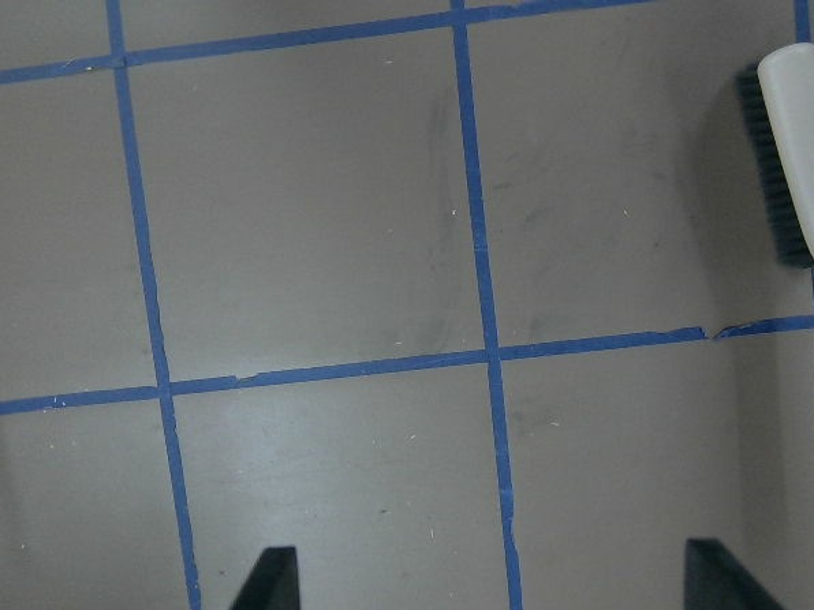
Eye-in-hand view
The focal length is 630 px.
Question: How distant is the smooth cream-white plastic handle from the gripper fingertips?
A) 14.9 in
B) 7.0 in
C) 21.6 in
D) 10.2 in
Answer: A)

